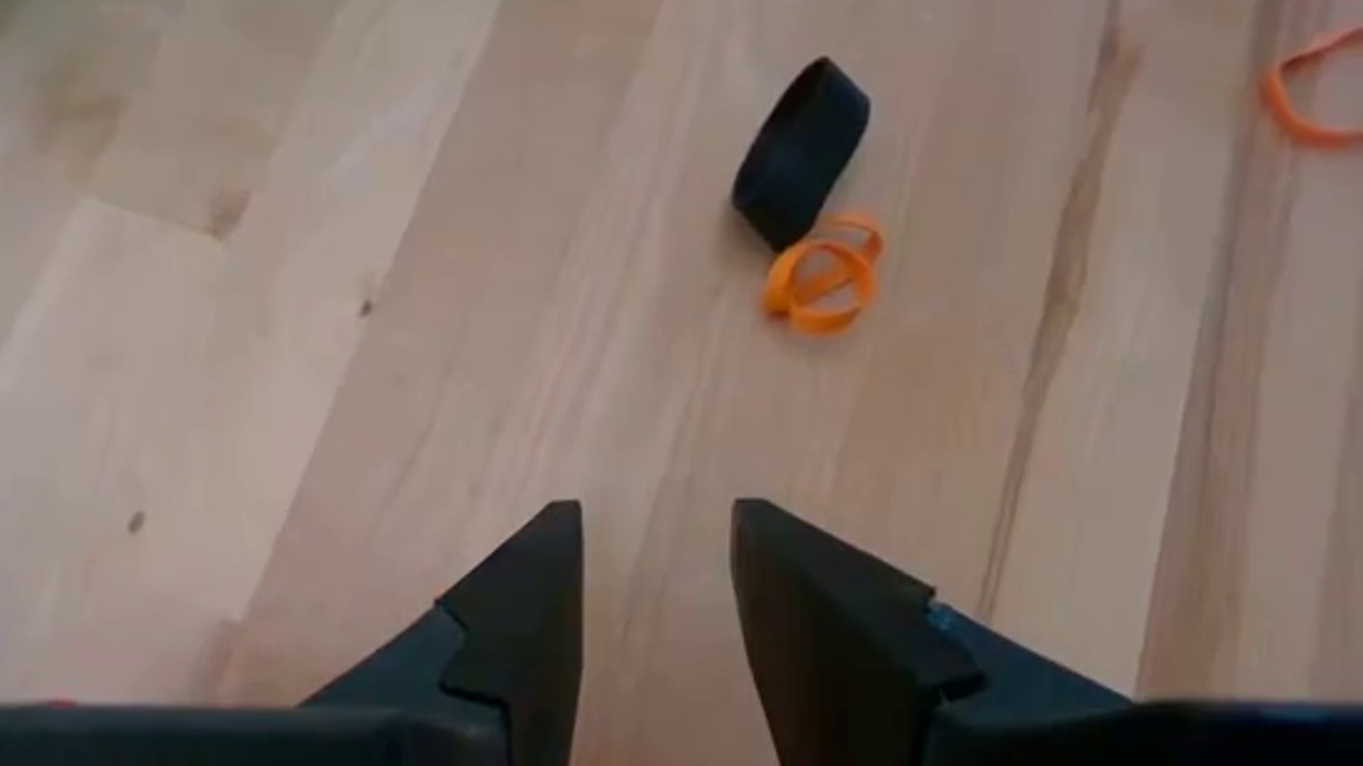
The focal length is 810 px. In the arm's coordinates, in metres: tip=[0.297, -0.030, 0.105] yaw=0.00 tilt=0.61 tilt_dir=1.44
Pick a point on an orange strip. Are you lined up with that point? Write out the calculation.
Orange strip: pixel (792, 289)
Where the gripper would land if it went straight down: (584, 582)
Error right in the image ~ 0.060 m
Error up in the image ~ 0.082 m
Image right, in the arm's axes = (cos(yaw), sin(yaw)) = (cos(0.00), sin(0.00)) = (1.000, 0.000)
Image up, in the arm's axes = (-sin(yaw), cos(yaw)) = (0.000, 1.000)
Move = error right * image right + error up * image up = 0.060 * (1.000, 0.000) + 0.082 * (0.000, 1.000) = (0.060, 0.082) m
Target = tip + move = (0.297, -0.030) + (0.060, 0.082) = (0.357, 0.052) m
Distance to move = sqrt(0.060**2 + 0.082**2) = 0.102 m
Lined up (within 0.02 m)? 0.102 >= 0.02, so no
